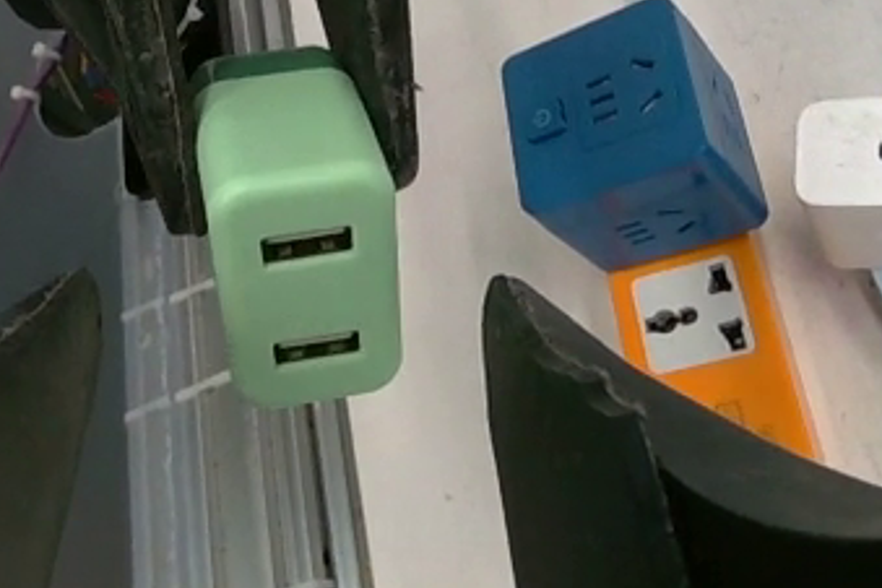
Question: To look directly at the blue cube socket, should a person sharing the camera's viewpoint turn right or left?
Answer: right

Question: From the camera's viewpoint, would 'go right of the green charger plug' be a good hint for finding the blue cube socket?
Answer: yes

